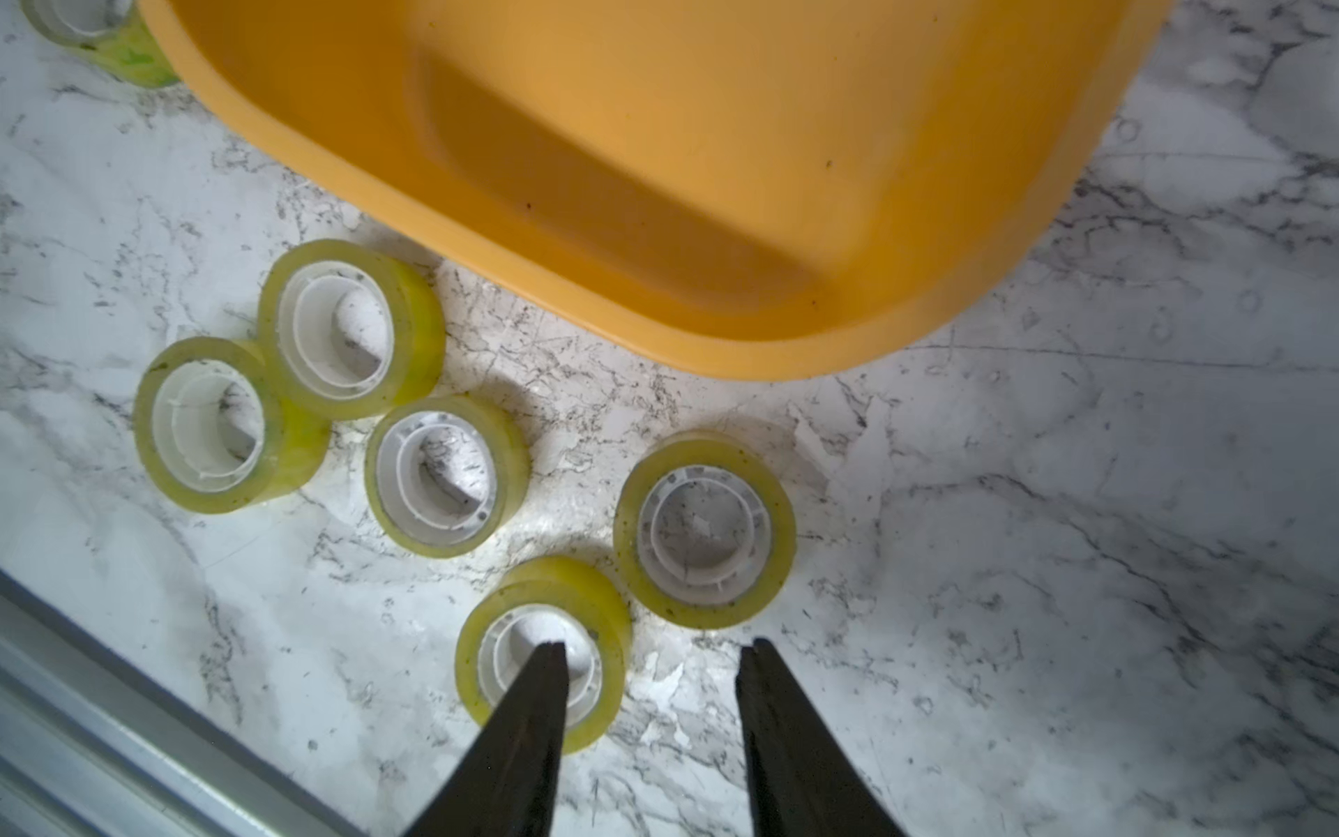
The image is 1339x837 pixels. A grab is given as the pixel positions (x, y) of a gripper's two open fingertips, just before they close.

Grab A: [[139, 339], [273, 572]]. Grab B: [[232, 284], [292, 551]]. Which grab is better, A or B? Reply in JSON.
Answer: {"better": "B", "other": "off_balance"}

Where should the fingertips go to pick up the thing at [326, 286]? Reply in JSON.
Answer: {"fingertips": [[215, 278], [354, 516]]}

